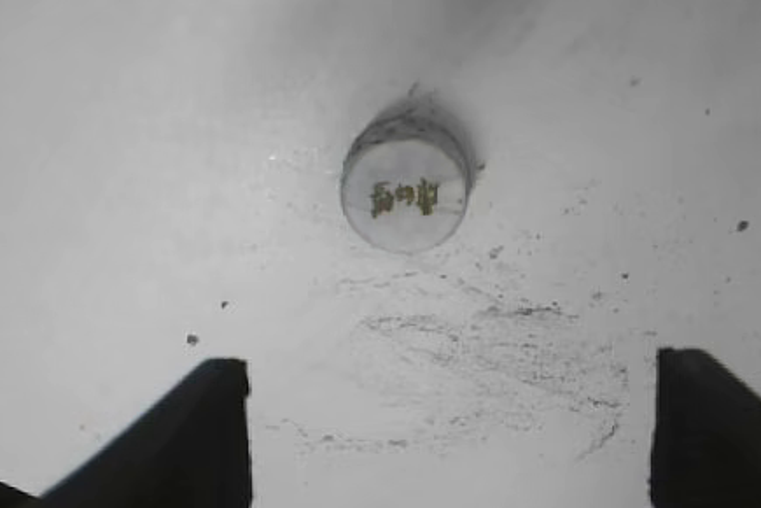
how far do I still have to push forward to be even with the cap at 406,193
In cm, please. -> ~7.9 centimetres
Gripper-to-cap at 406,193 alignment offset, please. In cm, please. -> Left by 1.0 centimetres, up by 0.3 centimetres
